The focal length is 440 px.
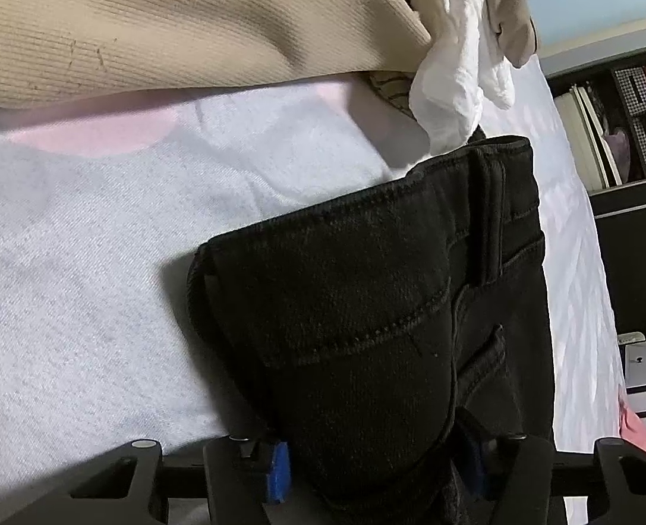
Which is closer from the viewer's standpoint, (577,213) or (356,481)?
(356,481)

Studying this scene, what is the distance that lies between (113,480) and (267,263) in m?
0.063

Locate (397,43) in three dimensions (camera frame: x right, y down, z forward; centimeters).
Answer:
(3.2, -10.5, 19.2)

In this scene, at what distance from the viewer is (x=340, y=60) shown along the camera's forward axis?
186 mm

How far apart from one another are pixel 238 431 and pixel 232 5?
13.3 cm

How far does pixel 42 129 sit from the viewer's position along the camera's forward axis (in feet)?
0.335

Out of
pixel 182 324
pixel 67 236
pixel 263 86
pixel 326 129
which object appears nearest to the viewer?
pixel 67 236

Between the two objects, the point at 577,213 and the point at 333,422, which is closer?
the point at 333,422

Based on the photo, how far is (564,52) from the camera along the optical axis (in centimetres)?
183.0

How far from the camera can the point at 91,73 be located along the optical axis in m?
0.100

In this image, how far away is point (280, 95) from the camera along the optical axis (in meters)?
0.178

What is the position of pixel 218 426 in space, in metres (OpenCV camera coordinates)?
(-0.032, 0.047, 0.124)

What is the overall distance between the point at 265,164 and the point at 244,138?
0.51 inches

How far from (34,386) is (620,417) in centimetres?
140.3

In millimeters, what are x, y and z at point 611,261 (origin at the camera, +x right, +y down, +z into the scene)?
(1506, -42, 1990)

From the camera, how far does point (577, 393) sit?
1.817ft

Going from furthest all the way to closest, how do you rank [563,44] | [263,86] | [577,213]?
[563,44]
[577,213]
[263,86]

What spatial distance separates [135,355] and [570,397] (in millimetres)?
567

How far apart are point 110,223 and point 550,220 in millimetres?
634

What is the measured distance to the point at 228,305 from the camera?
0.113 meters

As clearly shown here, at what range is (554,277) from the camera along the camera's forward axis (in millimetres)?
543

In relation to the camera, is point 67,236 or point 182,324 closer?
point 67,236

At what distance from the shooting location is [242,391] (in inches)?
4.89
